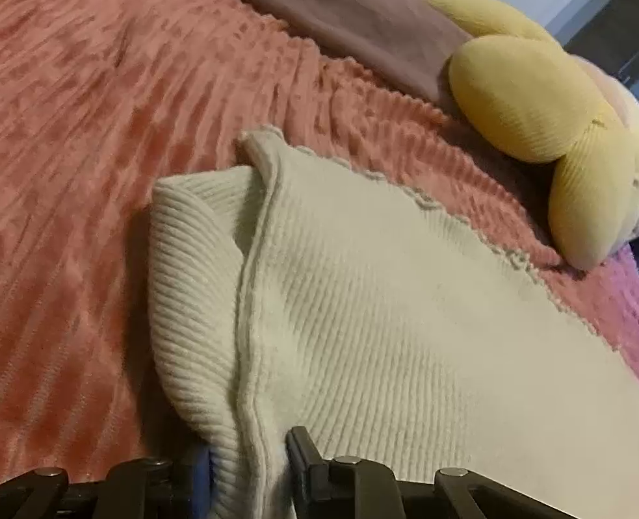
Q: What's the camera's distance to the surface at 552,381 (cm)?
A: Around 27.0 cm
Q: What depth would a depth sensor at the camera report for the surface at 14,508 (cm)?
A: Around 6.9 cm
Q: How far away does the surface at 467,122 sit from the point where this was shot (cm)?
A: Around 49.9 cm
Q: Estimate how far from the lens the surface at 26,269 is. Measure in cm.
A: Around 13.8 cm
